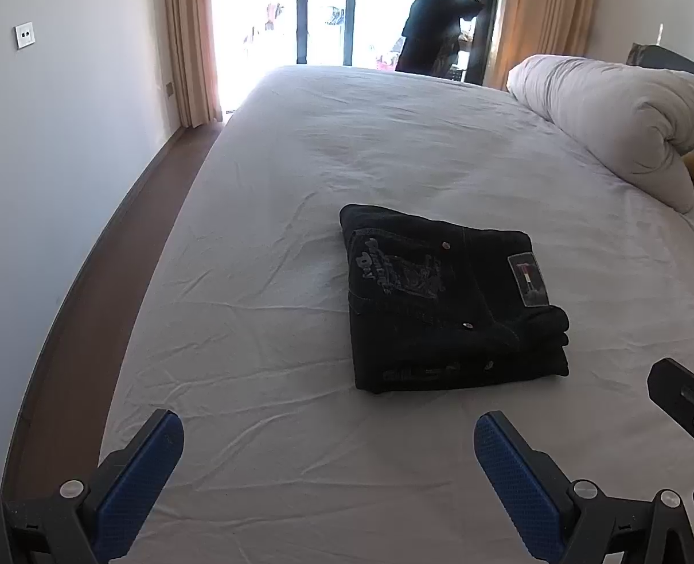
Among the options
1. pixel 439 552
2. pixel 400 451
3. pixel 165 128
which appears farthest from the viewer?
pixel 165 128

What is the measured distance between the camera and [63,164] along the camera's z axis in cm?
93.1

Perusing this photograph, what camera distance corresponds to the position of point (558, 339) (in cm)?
33.1

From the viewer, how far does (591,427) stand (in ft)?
0.944

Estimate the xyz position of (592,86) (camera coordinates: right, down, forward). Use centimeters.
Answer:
(85.0, -69.8, 87.3)

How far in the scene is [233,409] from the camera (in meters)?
0.273

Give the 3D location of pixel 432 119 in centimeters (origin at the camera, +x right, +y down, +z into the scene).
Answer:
(23.4, -44.8, 88.5)

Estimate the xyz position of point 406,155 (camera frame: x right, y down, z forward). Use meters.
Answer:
(0.120, -0.253, 0.673)

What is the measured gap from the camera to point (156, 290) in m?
0.352

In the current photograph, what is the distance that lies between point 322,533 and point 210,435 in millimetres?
119

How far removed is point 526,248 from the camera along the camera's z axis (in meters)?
0.414

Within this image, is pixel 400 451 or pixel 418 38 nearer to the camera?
pixel 400 451

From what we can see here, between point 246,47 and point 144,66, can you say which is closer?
point 144,66

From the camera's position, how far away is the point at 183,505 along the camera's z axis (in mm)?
211

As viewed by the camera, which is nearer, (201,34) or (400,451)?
(400,451)

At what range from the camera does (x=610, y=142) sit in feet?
2.767

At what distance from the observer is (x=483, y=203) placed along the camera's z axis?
0.578 meters

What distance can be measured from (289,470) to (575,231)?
2.056ft

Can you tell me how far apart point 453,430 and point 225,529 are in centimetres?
20.6

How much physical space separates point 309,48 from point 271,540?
266.9 cm

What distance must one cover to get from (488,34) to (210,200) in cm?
266.5

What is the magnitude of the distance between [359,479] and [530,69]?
172.4 cm

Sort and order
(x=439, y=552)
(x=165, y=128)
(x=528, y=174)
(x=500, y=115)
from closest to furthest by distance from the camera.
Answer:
(x=439, y=552), (x=528, y=174), (x=500, y=115), (x=165, y=128)
